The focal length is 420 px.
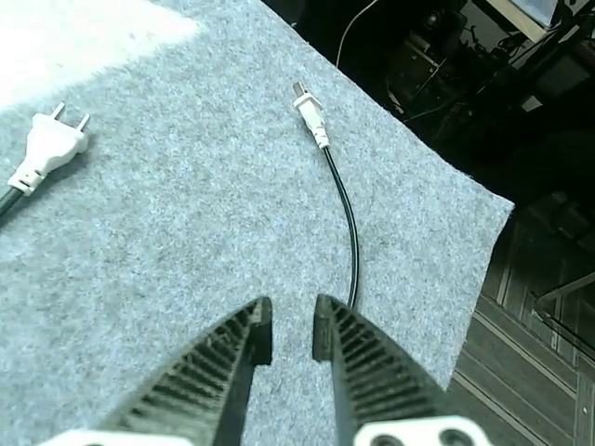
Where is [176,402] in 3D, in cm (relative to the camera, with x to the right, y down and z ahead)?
(-2.7, 3.6, 8.5)

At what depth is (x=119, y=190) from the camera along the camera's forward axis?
0.22 m

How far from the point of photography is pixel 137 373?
18.1 centimetres

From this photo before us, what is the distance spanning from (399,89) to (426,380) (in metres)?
1.62

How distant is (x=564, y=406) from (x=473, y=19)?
1335mm

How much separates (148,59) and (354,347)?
0.24m

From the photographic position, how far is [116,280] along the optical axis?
19.6 cm

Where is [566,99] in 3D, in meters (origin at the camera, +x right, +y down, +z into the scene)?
(0.760, -0.365, 1.239)

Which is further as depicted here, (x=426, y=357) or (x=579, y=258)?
(x=579, y=258)

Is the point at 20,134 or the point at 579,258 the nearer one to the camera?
the point at 20,134

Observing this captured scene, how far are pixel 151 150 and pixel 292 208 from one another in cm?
8.9

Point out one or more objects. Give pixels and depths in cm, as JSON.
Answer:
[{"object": "two-prong plug", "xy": [46, 144], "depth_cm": 20.1}, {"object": "slim corded plug", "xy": [309, 111], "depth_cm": 29.6}]

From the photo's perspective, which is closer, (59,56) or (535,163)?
(59,56)

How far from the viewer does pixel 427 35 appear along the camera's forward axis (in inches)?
59.49

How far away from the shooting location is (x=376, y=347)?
105 mm

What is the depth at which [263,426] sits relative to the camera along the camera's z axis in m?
0.20

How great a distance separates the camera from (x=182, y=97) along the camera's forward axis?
10.55 inches

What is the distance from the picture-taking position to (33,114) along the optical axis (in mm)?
215
